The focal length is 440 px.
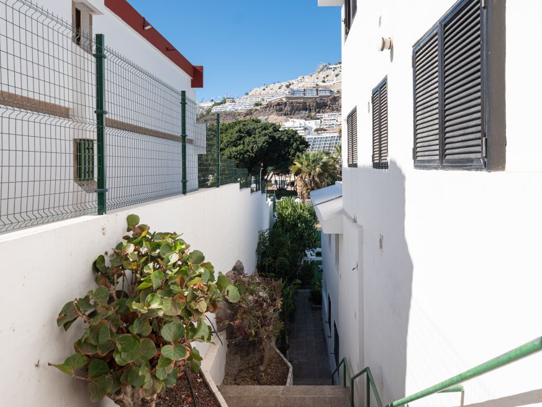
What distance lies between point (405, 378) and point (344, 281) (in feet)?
17.1

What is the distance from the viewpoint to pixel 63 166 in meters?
4.04

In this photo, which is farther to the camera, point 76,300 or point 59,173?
point 59,173

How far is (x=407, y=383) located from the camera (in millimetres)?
4239

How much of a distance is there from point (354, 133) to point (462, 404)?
6661 mm

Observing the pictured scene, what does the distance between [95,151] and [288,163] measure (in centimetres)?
3743

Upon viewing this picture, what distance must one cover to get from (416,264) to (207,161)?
270 inches

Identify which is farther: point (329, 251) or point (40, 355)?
point (329, 251)

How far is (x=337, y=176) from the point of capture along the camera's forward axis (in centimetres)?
3411

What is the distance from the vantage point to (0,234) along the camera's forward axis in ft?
9.17

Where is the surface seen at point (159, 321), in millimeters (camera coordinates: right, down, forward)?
(-811, 854, 3202)

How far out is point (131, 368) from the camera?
2944mm

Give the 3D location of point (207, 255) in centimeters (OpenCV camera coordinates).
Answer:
(-111, 91, 771)

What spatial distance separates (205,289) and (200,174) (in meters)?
6.28

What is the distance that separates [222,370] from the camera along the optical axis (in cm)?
878

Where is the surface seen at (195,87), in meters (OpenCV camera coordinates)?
(-2.63, -4.06, 15.30)

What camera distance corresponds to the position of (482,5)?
2479 millimetres

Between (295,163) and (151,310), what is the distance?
27974 millimetres

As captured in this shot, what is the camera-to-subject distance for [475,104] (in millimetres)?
2685

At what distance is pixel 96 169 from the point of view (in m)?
3.94

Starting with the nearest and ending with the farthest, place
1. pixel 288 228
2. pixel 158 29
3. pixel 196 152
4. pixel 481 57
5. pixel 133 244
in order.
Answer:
pixel 481 57
pixel 133 244
pixel 196 152
pixel 158 29
pixel 288 228

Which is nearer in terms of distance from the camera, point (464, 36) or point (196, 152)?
point (464, 36)

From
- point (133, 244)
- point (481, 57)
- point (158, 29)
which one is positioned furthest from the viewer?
point (158, 29)
